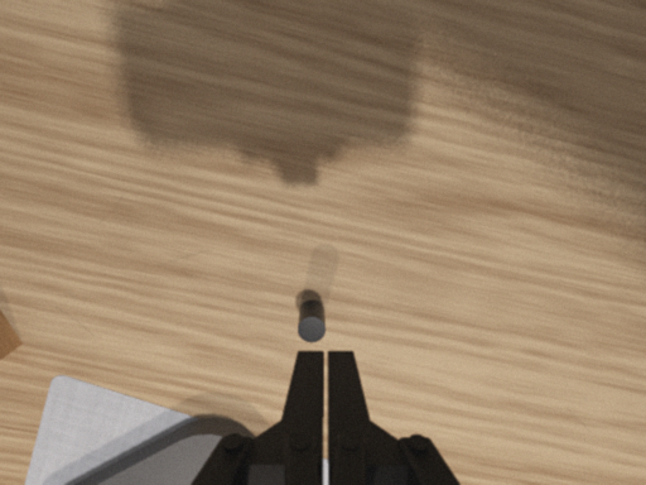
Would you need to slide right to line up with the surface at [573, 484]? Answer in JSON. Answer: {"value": true}
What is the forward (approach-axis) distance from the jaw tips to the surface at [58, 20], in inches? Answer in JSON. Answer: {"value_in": 5.1}
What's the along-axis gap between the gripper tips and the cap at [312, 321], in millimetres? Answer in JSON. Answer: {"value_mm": 106}
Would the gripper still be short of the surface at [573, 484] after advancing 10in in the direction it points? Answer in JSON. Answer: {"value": false}
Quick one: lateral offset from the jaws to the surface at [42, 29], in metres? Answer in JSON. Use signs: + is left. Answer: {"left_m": 0.162}
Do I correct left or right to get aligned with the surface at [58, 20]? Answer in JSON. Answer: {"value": "left"}
